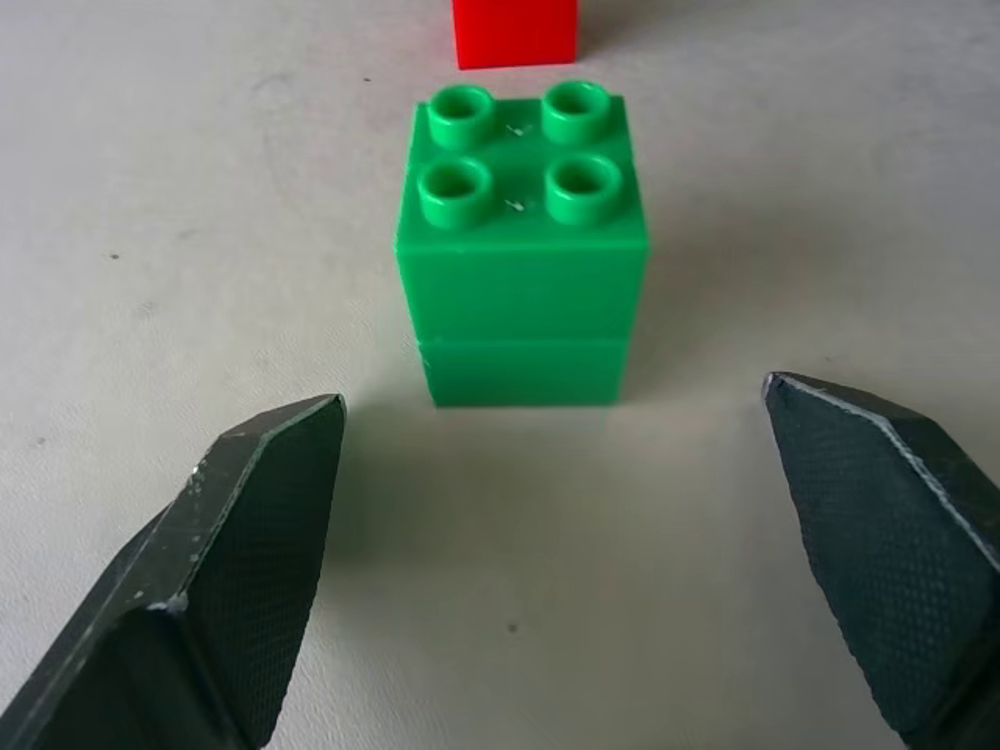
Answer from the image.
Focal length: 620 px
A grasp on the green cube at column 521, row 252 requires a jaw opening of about 3.1 centimetres.
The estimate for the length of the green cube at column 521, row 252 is 4.7 centimetres.
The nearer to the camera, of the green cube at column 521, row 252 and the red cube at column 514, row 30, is the green cube.
